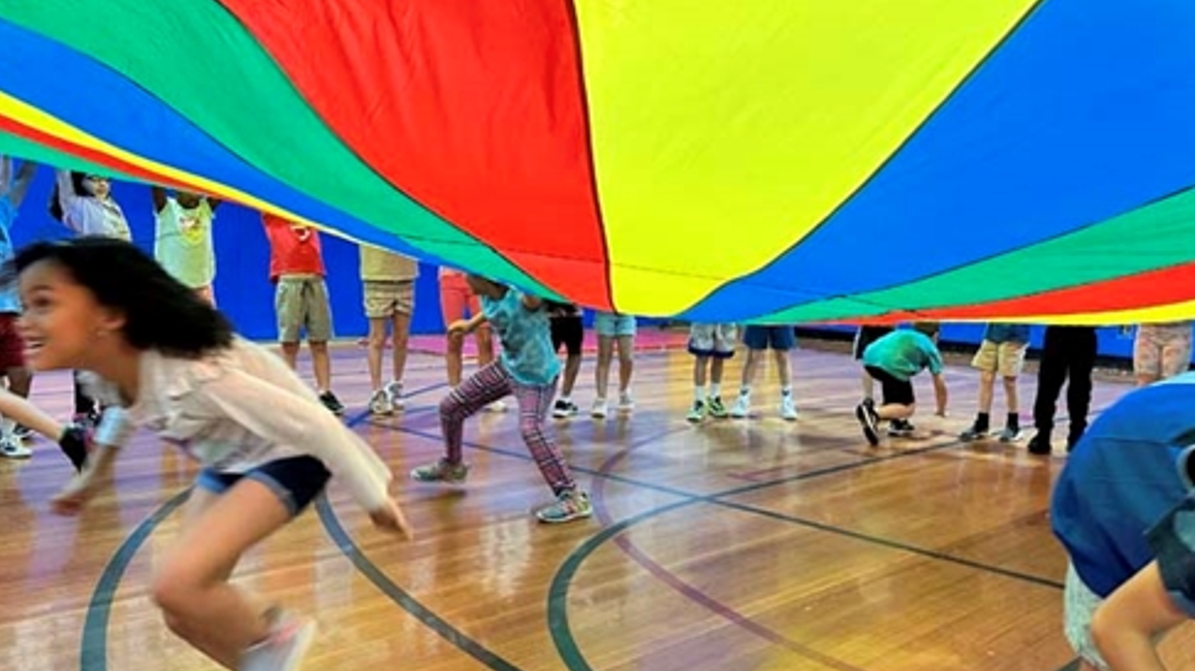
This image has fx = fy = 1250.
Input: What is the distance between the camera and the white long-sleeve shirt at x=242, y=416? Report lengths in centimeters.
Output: 172.0 centimeters.
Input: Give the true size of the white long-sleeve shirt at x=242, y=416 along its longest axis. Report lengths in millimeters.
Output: 433 millimeters.
